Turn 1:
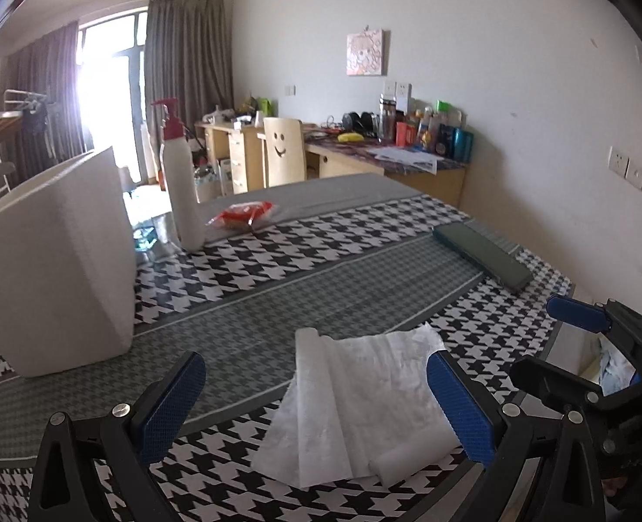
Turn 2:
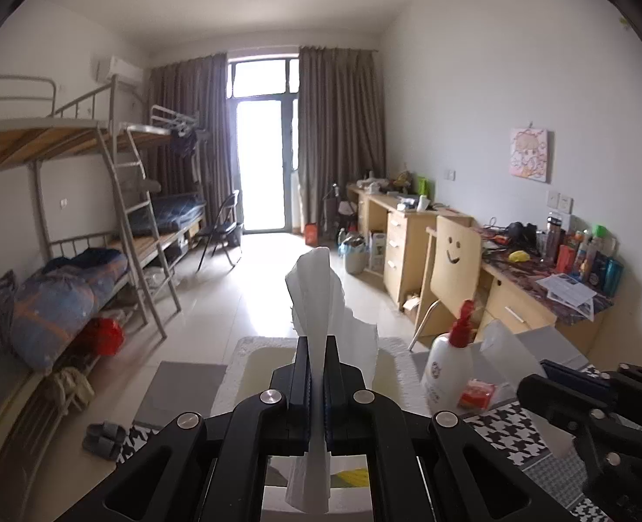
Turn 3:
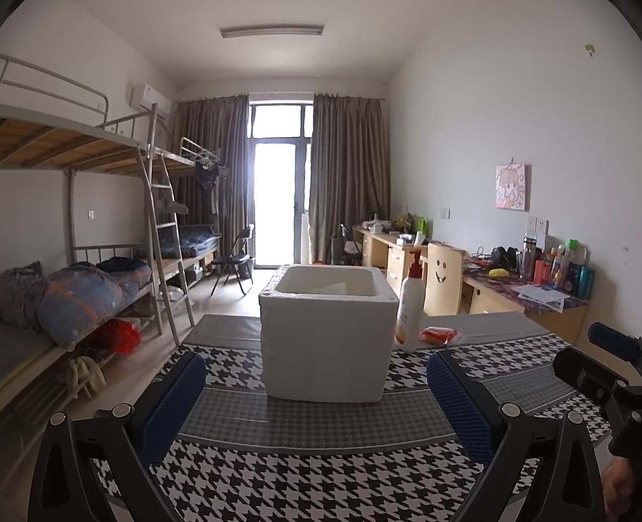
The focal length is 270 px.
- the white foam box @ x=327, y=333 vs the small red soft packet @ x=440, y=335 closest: the white foam box
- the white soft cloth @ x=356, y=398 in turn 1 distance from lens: 0.168 meters
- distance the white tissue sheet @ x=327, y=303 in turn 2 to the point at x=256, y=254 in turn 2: 3.012 meters
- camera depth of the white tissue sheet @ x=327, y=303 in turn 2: 0.115 meters
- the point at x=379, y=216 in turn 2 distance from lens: 2.516 meters
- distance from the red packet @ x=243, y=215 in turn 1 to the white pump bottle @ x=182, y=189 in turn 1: 0.103 meters
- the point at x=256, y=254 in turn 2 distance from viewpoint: 3.033 meters
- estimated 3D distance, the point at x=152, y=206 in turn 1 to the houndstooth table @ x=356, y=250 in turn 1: 2.748 meters
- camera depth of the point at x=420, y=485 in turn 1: 0.114 meters
